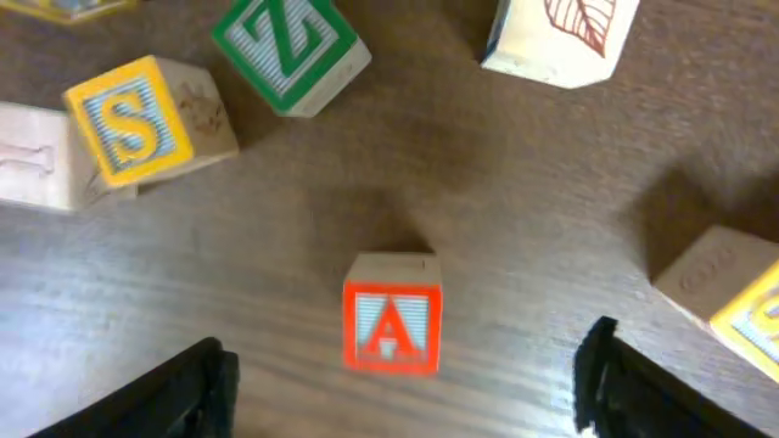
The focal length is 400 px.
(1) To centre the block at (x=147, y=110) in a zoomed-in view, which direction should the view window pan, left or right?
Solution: left
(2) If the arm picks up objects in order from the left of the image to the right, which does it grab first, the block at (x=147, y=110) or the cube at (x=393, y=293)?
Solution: the block
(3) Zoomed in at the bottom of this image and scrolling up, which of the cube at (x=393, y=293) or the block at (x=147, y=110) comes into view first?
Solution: the cube
